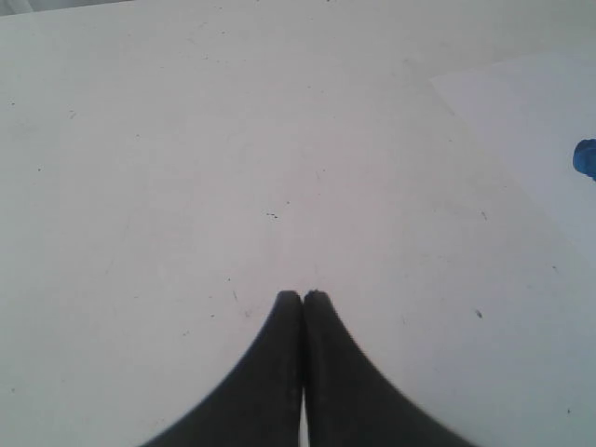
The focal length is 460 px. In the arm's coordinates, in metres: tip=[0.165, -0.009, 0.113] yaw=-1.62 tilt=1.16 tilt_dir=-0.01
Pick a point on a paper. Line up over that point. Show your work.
Paper: pixel (531, 121)
Where the gripper would land: below the image
Gap right in the image ≈ 0.164 m
Gap up in the image ≈ 0.227 m
Image right, in the arm's axes = (cos(yaw), sin(yaw)) = (cos(-1.62), sin(-1.62)) = (-0.049, -0.999)
Image up, in the arm's axes = (-sin(yaw), cos(yaw)) = (0.999, -0.049)
Move = gap right × image right + gap up × image up = 0.164 × (-0.049, -0.999) + 0.227 × (0.999, -0.049) = (0.219, -0.175) m
New position = tip + move = (0.165, -0.009) + (0.219, -0.175) = (0.384, -0.184) m
Distance to move = √(0.219² + (-0.175)²) = 0.280 m
Lined up already (within 0.02 m)? 0.280 ≥ 0.02, so no
